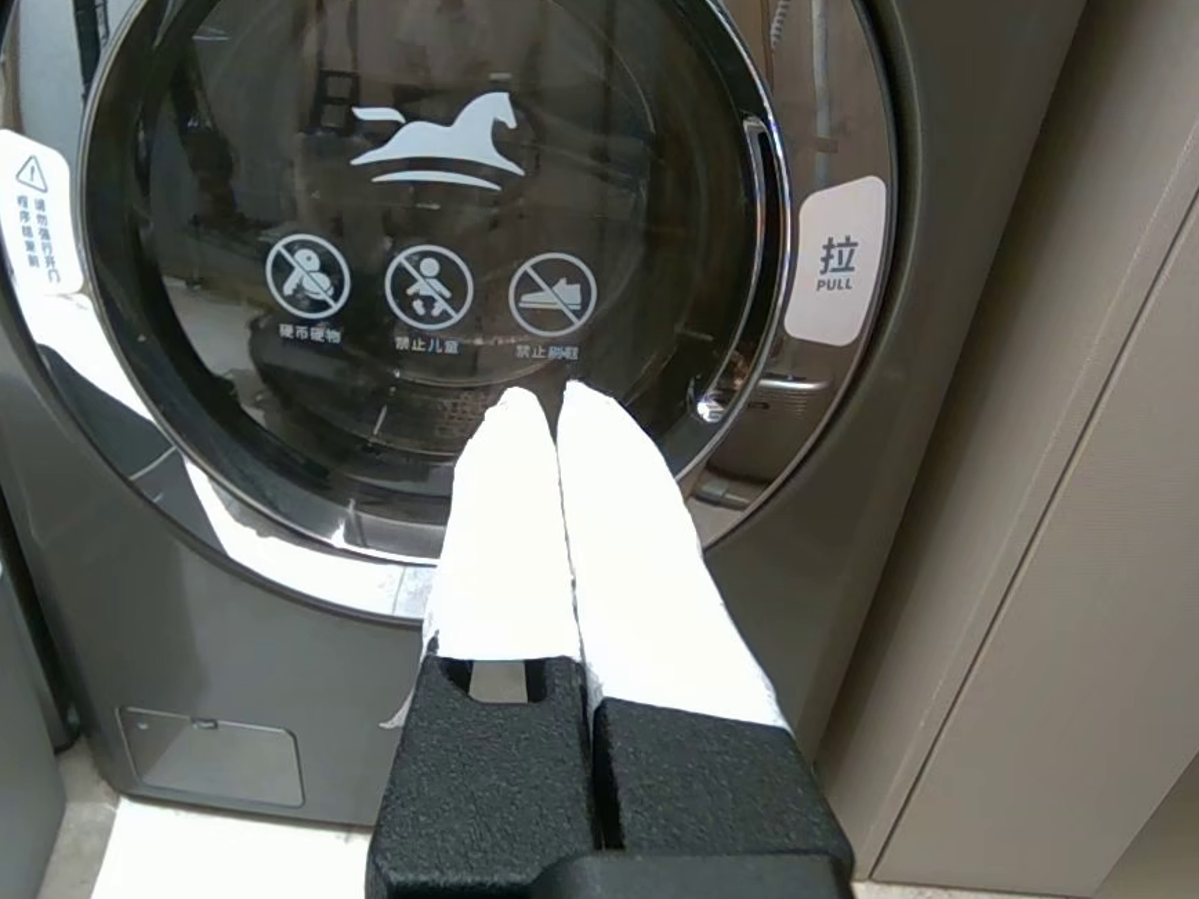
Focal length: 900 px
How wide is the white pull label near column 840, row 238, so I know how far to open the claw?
About 5.1 centimetres

